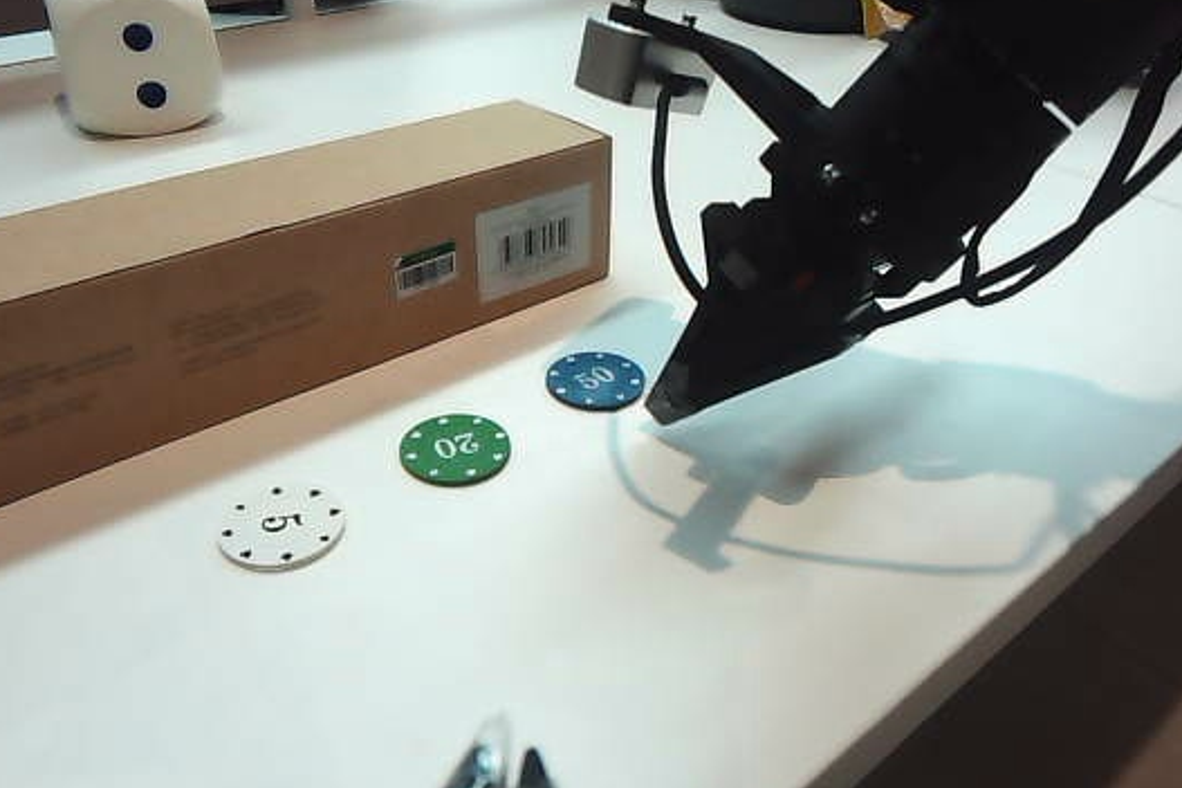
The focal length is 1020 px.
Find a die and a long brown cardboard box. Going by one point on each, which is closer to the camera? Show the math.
Die: pixel (128, 21), depth ~ 55.2 cm
Long brown cardboard box: pixel (45, 344), depth ~ 31.1 cm
Depths: 31.1 < 55.2
Answer: long brown cardboard box
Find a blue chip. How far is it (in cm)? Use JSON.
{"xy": [588, 380], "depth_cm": 39.1}
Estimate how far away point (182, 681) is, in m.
0.269
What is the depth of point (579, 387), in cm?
38.8
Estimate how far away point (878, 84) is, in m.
0.294
